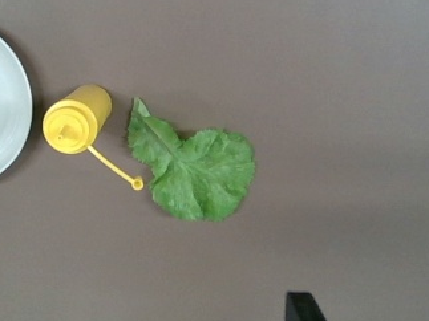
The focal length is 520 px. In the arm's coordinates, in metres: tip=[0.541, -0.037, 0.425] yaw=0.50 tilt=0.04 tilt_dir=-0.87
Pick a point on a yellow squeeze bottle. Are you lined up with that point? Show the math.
Yellow squeeze bottle: pixel (74, 120)
Spot straight below the gripper: (156, 112)
Offset right in the image ≈ -0.066 m
Offset up in the image ≈ 0.017 m
Image right, in the arm's axes = (cos(yaw), sin(yaw)) = (cos(0.50), sin(0.50)) = (0.878, 0.479)
Image up, in the arm's axes = (-sin(yaw), cos(yaw)) = (-0.479, 0.878)
Move = offset right × image right + offset up × image up = -0.066 × (0.878, 0.479) + 0.017 × (-0.479, 0.878) = (-0.066, -0.017) m
New position = tip + move = (0.541, -0.037) + (-0.066, -0.017) = (0.475, -0.054) m
Distance to move = √((-0.066)² + (-0.017)²) = 0.068 m
Lined up (within 0.02 m)? 0.068 ≥ 0.02, so no
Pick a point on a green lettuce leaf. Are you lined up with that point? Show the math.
Green lettuce leaf: pixel (197, 173)
Spot straight below the gripper: (156, 112)
Offset right in the image ≈ 0.045 m
Offset up in the image ≈ -0.067 m
Image right, in the arm's axes = (cos(yaw), sin(yaw)) = (cos(0.50), sin(0.50)) = (0.878, 0.479)
Image up, in the arm's axes = (-sin(yaw), cos(yaw)) = (-0.479, 0.878)
Move = offset right × image right + offset up × image up = 0.045 × (0.878, 0.479) + (-0.067) × (-0.479, 0.878) = (0.072, -0.037) m
New position = tip + move = (0.541, -0.037) + (0.072, -0.037) = (0.613, -0.074) m
Distance to move = √(0.072² + (-0.037)²) = 0.081 m
Lined up (within 0.02 m)? 0.081 ≥ 0.02, so no
